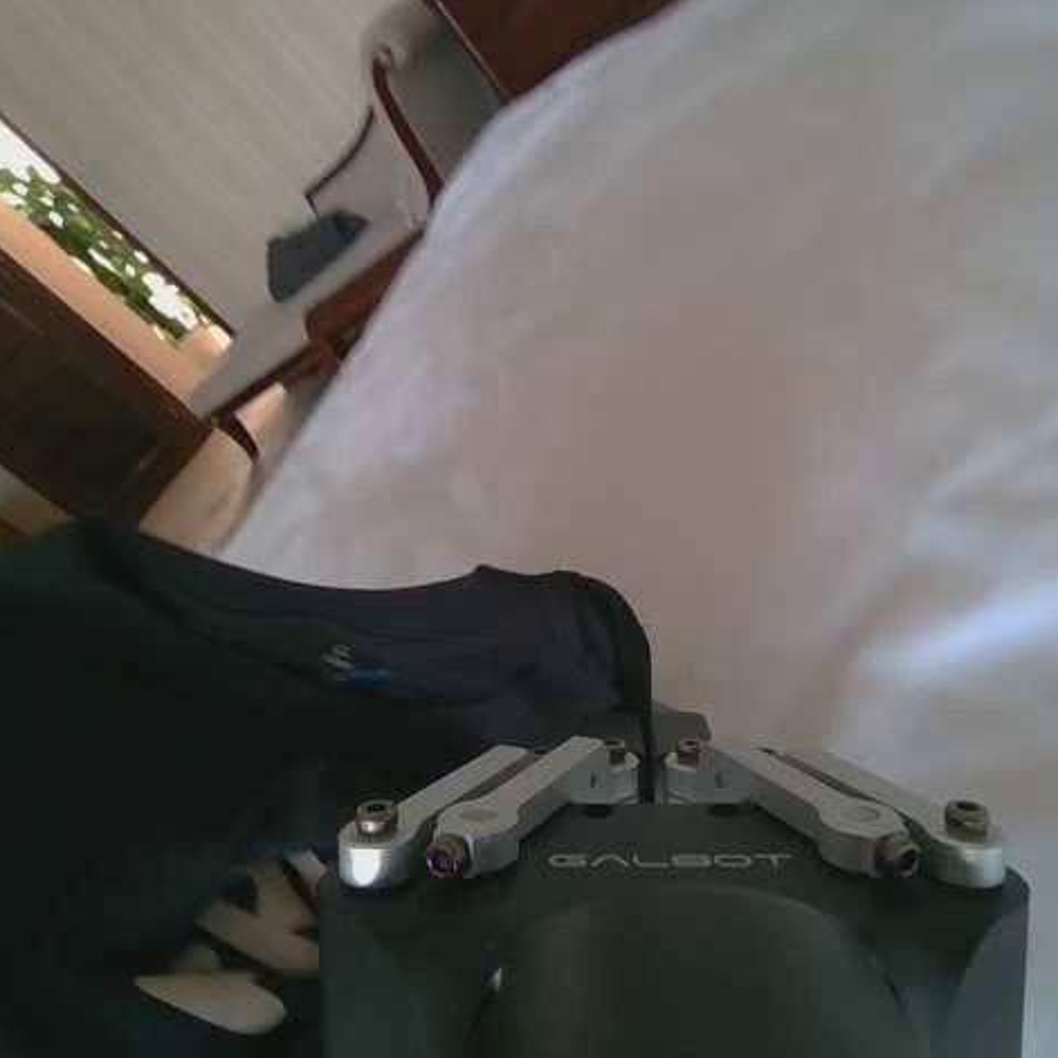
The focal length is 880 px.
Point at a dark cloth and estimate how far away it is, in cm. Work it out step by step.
Pixel: (299, 254)
Edge pixels: (268, 278), (348, 213)
Size in pixels = sqrt((348 - 268)^2 + (278 - 213)^2) = 103 px
Physical size: about 42.7 cm
Depth = focal length * physical size / size in pixels = 880 * 42.7 / 103 = 364.8 cm
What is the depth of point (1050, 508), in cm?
27.9
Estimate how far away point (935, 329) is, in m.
0.363
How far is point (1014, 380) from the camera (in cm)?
32.0
